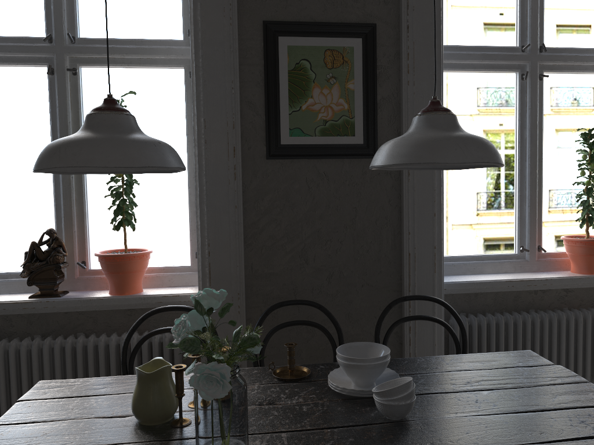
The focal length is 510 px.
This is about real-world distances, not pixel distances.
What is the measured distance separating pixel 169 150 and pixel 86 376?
64.7 inches

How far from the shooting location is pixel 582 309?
2.78m

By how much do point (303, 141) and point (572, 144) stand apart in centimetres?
564

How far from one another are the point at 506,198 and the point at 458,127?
5668 mm

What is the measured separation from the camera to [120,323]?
2.51m

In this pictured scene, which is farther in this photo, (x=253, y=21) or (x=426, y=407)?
(x=253, y=21)

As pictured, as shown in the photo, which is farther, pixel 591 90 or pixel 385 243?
pixel 591 90

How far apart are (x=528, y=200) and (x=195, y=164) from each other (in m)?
1.86

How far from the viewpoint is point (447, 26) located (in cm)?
647

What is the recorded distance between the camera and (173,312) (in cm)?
254

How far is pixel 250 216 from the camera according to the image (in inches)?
92.6

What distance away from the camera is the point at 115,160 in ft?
3.95

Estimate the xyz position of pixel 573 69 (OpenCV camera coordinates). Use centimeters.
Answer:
(145, -87, 294)

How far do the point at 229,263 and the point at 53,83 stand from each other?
4.28ft

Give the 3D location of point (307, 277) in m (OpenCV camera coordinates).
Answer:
(-0.05, 0.26, 2.41)

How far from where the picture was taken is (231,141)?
2293 mm

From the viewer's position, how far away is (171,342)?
1.30m

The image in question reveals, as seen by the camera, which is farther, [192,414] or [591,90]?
[591,90]

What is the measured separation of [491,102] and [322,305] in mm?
5233

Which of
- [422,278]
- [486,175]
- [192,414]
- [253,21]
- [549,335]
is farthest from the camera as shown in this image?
[486,175]

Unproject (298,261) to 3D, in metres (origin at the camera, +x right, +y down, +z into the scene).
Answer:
(-0.10, 0.18, 2.39)

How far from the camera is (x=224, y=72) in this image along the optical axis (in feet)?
7.45

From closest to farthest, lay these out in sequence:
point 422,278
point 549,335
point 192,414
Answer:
point 192,414 < point 422,278 < point 549,335
